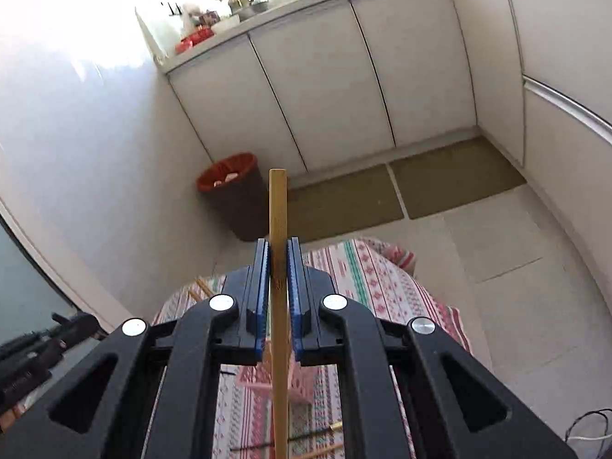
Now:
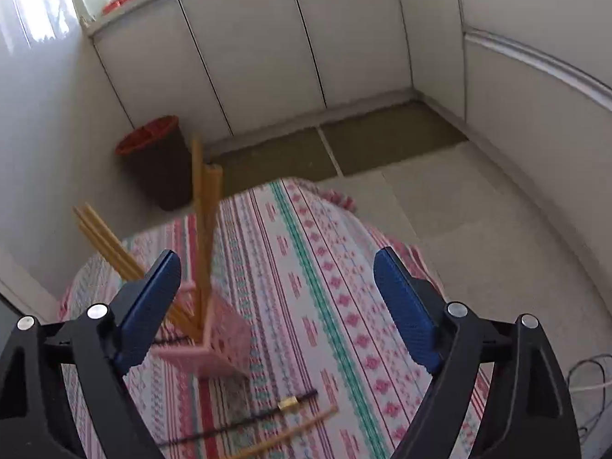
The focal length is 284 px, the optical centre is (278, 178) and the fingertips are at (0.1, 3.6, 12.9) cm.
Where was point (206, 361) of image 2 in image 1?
[281, 392]
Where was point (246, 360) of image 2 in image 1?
[312, 391]
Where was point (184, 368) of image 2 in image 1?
[262, 394]
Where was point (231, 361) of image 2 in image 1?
[302, 393]
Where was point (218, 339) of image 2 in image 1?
[296, 378]
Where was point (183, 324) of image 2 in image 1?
[270, 365]
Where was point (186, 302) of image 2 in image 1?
[270, 351]
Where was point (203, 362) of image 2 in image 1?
[279, 392]
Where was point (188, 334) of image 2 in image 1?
[269, 373]
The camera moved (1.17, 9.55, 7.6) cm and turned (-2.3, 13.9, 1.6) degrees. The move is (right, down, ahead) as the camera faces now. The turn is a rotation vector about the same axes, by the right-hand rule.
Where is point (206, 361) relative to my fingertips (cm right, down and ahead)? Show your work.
In image 1: (281, 392)
Lens distortion: too large to triangulate
Depth by eye: about 21.6 cm
Right of the camera: about -6.7 cm
Down from the camera: about 16.8 cm
From the fingertips = (right, down, depth) - fingertips = (-6.7, 16.8, 21.6) - (0.1, 3.6, 12.9) = (-6.8, 13.2, 8.7) cm
Between the fingers? no
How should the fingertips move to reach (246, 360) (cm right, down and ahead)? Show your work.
In image 1: (312, 391)
Lens distortion: too large to triangulate
Depth by eye: about 26.5 cm
Right of the camera: about -3.5 cm
Down from the camera: about 20.0 cm
From the fingertips = (right, down, depth) - fingertips = (-3.5, 20.0, 26.5) - (0.1, 3.6, 12.9) = (-3.6, 16.4, 13.6) cm
Between the fingers? no
